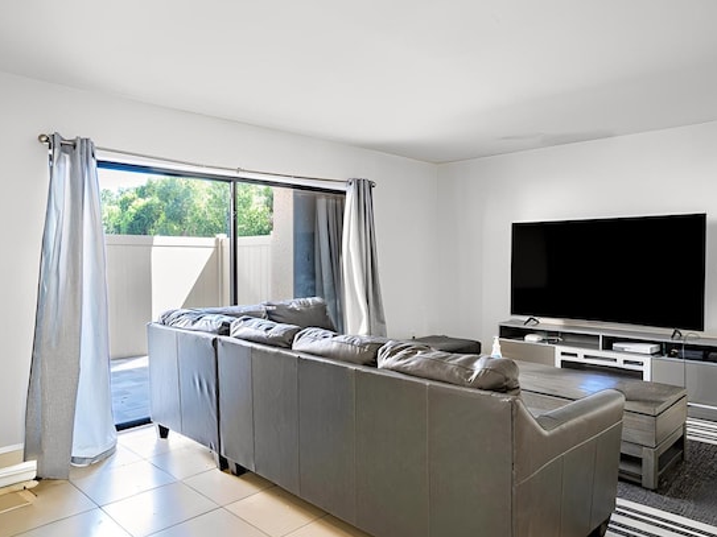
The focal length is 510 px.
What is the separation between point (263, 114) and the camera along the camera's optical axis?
3.97m

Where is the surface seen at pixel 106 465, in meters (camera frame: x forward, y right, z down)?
(3.14, -1.57, 1.23)

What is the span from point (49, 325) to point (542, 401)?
2.97m

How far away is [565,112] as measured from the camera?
13.4 feet

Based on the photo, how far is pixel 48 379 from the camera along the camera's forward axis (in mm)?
2998

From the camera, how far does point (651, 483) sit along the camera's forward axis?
2795 mm

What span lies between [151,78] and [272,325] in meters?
1.74

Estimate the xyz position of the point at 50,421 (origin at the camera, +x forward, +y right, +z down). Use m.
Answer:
(2.98, -1.83, 0.91)

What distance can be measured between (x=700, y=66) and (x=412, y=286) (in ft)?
11.6

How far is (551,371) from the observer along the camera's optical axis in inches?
145

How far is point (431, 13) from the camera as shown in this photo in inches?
93.7

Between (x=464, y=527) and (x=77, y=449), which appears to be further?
(x=77, y=449)

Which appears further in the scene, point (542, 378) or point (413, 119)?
point (413, 119)

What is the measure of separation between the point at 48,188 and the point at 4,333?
3.01 ft

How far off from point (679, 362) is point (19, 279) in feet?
15.7

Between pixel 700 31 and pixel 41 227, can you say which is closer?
pixel 700 31

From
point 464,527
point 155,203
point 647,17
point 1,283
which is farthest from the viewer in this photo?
point 155,203

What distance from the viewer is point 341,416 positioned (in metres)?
2.18

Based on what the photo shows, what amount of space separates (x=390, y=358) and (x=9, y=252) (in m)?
2.43

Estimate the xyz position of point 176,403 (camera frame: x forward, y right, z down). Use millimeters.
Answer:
(3306, -1192, 881)

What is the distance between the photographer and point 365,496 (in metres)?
2.12

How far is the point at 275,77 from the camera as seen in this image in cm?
317

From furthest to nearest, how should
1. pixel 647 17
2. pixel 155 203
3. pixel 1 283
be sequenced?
pixel 155 203
pixel 1 283
pixel 647 17
